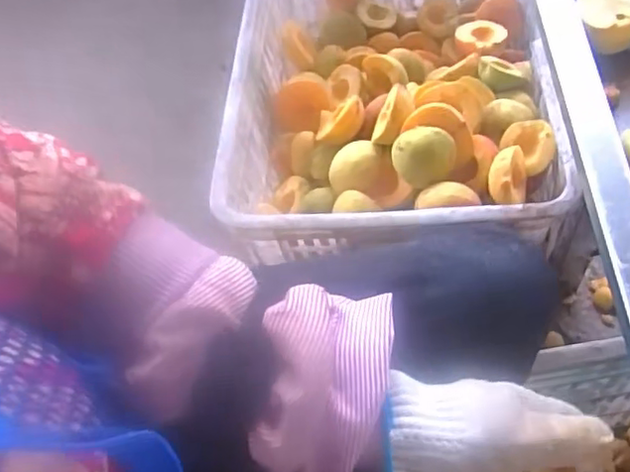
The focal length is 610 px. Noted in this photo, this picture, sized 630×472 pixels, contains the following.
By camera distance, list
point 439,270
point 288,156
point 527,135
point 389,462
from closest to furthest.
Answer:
point 389,462 < point 439,270 < point 527,135 < point 288,156

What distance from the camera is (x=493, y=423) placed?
274mm

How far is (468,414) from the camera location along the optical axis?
0.279m

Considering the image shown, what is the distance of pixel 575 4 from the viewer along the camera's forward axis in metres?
0.456

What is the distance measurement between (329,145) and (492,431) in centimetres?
46.6

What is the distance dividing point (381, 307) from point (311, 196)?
40.0 cm

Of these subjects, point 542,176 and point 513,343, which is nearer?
point 513,343

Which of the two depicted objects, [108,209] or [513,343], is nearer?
[108,209]

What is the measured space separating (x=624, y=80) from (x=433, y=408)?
32.9 cm

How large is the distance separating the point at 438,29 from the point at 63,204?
2.284ft

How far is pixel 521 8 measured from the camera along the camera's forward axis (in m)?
0.770

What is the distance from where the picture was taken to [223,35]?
3.781 feet

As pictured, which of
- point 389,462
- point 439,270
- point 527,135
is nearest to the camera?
point 389,462

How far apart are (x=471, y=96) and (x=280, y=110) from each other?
0.857 feet

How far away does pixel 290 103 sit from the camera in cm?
79.3

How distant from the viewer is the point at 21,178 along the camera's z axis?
10.57 inches

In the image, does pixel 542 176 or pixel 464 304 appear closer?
pixel 464 304

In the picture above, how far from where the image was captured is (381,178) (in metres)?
0.632

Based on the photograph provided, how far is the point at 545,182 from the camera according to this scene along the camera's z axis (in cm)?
62.7

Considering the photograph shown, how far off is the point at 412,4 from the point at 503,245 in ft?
2.350

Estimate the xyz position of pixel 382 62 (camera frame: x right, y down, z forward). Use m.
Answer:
(0.083, -0.207, 0.745)

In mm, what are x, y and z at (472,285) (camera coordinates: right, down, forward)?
(89, 28, 335)

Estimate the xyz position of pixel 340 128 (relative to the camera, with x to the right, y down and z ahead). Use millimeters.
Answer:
(30, -117, 679)
